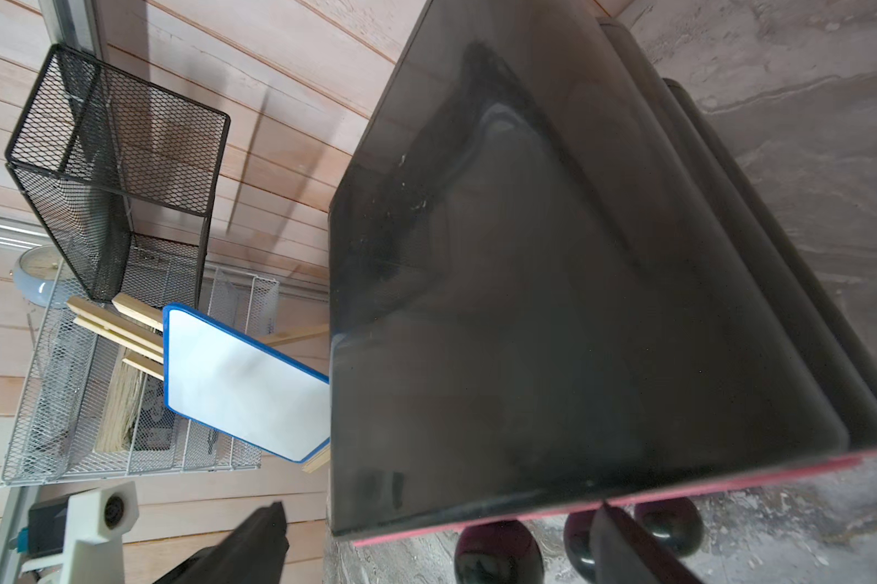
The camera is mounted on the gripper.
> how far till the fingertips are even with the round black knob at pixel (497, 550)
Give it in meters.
0.016 meters
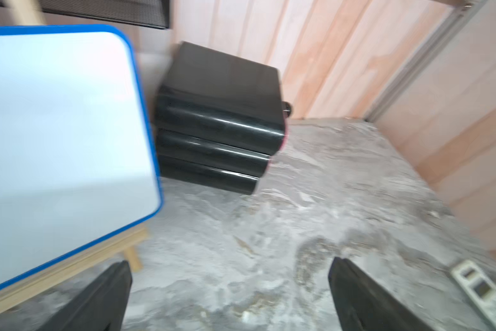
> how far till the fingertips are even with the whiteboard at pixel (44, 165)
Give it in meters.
0.086 meters
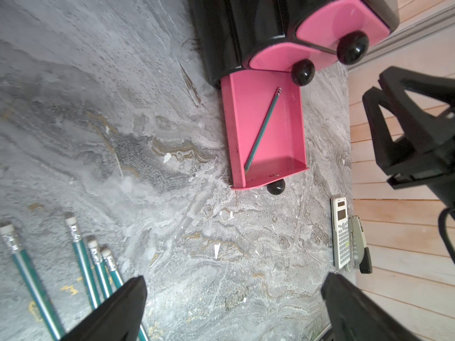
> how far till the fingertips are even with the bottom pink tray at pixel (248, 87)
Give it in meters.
0.252 meters
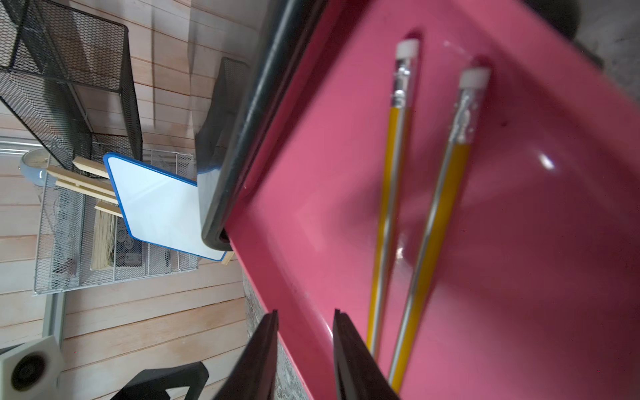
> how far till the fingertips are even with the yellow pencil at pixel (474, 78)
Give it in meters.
0.007 meters
